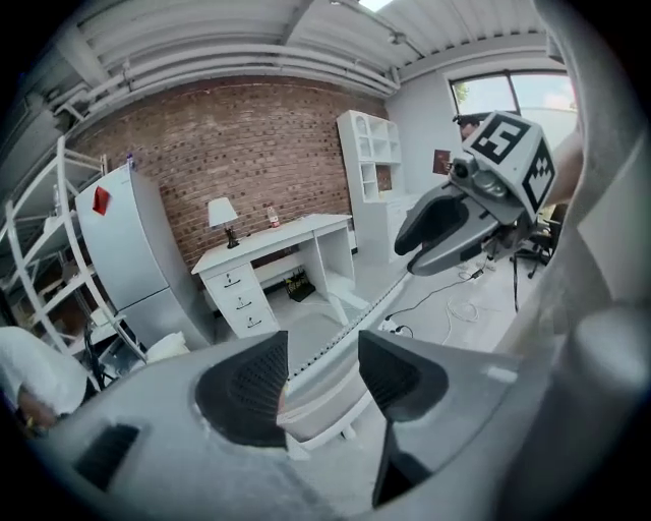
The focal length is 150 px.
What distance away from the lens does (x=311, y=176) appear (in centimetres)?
169.8

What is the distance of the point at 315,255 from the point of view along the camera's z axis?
4.222ft

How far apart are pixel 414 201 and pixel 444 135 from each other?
1156 millimetres

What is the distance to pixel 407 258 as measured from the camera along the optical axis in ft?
6.10

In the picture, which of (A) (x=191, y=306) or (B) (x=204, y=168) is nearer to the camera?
(A) (x=191, y=306)

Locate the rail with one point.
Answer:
[351, 325]

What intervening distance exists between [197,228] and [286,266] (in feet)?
3.14

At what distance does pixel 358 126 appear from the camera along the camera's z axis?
1526mm

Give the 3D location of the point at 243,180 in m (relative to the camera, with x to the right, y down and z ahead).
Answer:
(-0.815, -0.759, 1.332)

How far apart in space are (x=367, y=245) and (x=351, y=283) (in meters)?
0.78

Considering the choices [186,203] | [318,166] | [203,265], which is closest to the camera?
[203,265]

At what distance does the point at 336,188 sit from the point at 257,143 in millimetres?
1072

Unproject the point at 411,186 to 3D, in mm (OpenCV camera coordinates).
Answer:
(1471, -1207, 2308)

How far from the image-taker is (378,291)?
56.17 inches

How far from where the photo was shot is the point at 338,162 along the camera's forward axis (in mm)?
1825

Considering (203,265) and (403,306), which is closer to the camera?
(203,265)

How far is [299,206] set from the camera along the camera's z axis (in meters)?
1.72

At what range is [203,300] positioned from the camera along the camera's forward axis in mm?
1322
